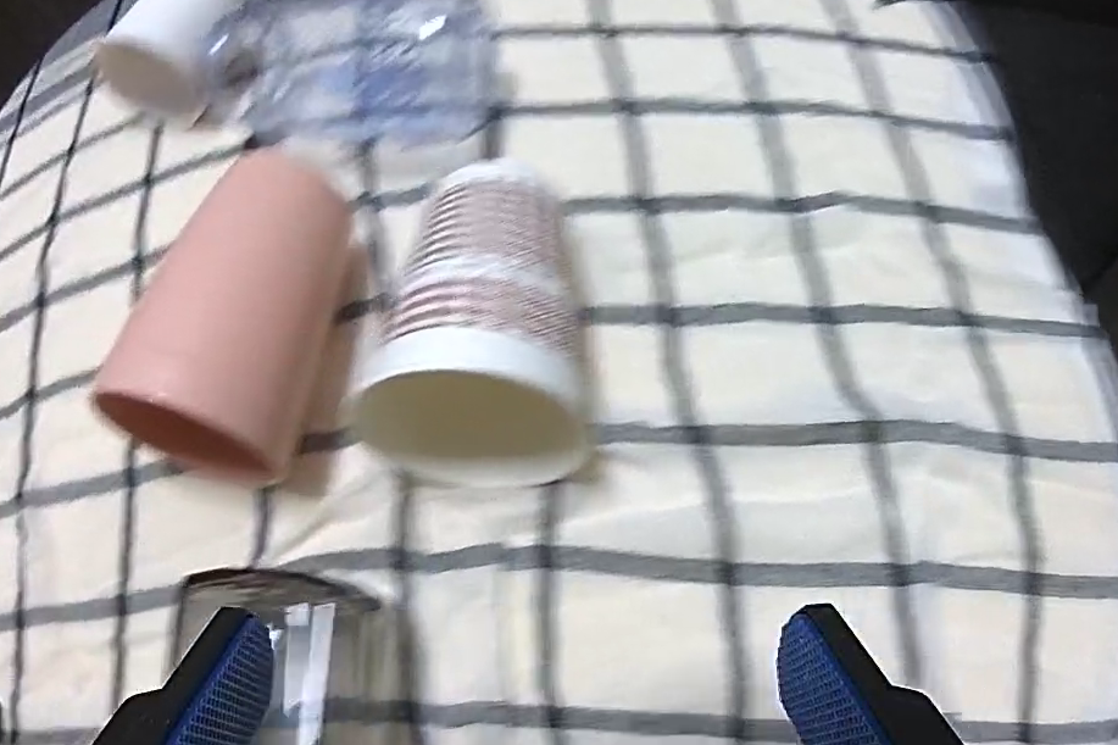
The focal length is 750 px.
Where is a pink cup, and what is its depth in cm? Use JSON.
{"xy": [240, 322], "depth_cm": 21.9}
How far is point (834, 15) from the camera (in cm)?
31.1
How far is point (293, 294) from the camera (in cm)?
23.6
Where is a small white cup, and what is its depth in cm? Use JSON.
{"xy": [161, 42], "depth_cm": 28.5}
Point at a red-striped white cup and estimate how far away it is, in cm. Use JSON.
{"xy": [484, 340], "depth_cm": 19.6}
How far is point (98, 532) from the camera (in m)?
0.263
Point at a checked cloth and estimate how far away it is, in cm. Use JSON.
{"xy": [819, 359], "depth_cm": 25.1}
